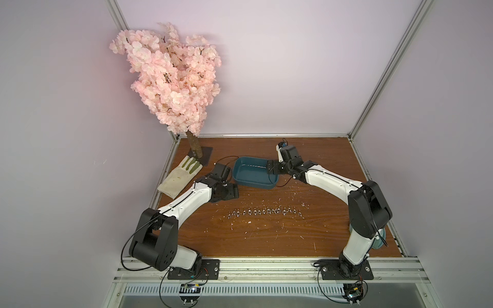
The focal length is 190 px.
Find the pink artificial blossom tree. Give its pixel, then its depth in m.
(178, 82), 0.730 m
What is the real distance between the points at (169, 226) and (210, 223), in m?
0.474
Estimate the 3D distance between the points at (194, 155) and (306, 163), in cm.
67.3
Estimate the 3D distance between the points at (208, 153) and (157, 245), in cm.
74.5
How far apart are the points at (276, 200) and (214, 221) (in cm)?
32.1
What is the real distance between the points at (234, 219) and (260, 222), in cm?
12.6
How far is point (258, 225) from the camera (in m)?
0.865
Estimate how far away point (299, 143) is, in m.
1.205
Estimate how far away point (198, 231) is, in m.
0.857
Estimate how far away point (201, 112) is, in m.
0.773
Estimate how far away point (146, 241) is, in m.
0.446
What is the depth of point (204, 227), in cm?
86.2
